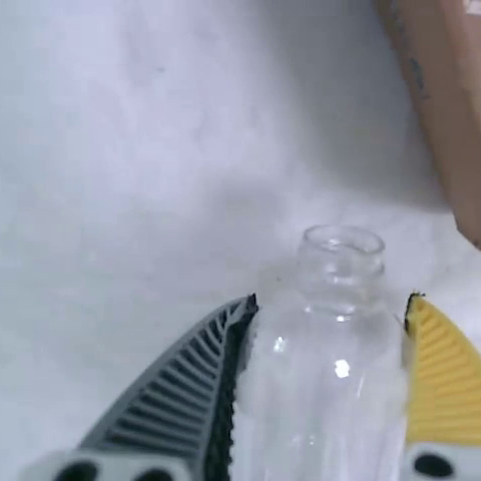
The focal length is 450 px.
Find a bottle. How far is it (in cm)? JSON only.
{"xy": [322, 385], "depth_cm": 10.3}
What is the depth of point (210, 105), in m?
0.145
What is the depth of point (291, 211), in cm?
14.9
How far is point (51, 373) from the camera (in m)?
0.169
